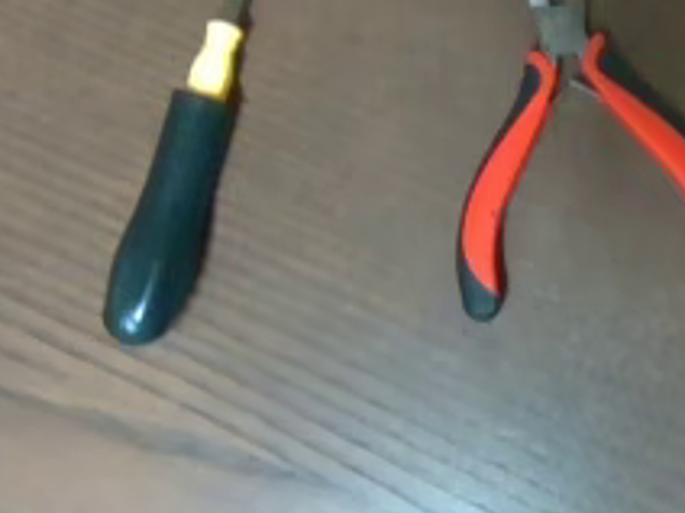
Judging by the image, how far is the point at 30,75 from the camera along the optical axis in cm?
35.5

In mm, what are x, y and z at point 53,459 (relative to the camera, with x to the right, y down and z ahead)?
(-86, 63, 346)

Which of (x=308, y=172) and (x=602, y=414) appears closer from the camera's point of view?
(x=602, y=414)

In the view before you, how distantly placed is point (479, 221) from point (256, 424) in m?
0.092

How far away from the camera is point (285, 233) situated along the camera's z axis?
0.333 metres

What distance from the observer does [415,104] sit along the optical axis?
1.069 feet

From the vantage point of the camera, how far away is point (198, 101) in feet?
1.079

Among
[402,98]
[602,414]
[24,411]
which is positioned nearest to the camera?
[602,414]

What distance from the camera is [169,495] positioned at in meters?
0.336

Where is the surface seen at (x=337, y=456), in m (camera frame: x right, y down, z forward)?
(0.000, 0.061, 0.325)

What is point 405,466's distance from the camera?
320 millimetres

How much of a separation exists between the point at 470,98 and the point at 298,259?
0.072 m

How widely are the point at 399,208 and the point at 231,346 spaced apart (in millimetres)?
67

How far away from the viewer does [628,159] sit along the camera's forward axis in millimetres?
309

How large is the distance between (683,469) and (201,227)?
0.533 feet

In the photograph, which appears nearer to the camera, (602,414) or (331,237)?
(602,414)

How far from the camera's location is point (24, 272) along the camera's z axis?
0.352 metres

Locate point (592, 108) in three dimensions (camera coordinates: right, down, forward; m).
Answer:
(0.076, -0.046, 0.313)

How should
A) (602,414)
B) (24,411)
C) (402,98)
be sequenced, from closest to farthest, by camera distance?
(602,414) < (402,98) < (24,411)

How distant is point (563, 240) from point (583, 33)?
0.063 m

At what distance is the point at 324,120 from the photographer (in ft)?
1.090

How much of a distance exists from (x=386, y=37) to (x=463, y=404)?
11.6 cm

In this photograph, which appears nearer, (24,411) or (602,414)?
(602,414)
